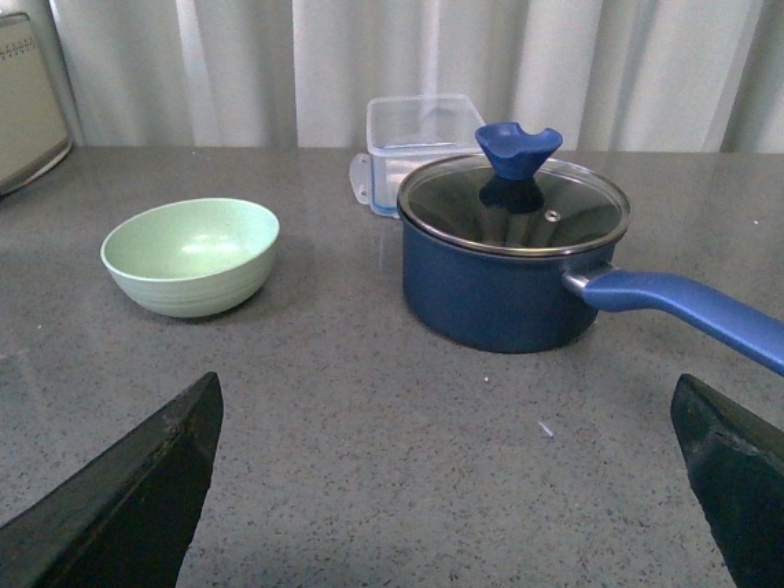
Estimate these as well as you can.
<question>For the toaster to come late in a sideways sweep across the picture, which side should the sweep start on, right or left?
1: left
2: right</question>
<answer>2</answer>
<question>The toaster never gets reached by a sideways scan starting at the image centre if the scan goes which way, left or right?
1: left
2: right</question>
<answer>2</answer>
